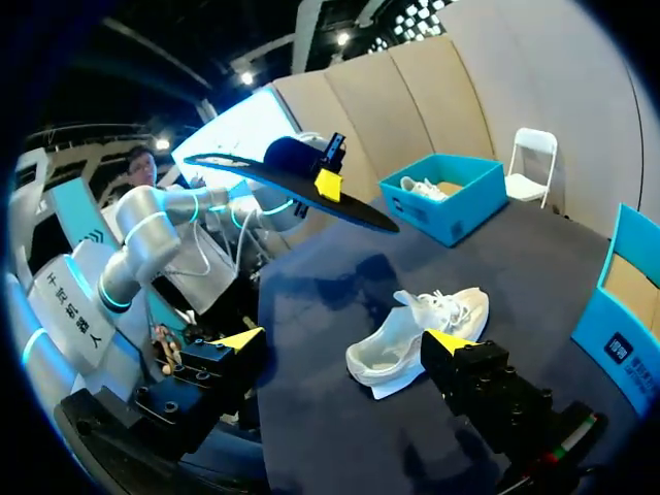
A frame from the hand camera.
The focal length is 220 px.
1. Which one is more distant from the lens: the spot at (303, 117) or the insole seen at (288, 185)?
the spot at (303, 117)
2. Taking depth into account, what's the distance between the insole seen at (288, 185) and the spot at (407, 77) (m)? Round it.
approx. 2.66 meters
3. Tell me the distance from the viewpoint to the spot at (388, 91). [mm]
approx. 1916 millimeters
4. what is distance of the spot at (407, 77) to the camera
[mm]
approx. 1816 millimeters
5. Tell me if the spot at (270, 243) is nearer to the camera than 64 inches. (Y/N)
N
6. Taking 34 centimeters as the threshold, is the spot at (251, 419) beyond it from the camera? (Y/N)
Y
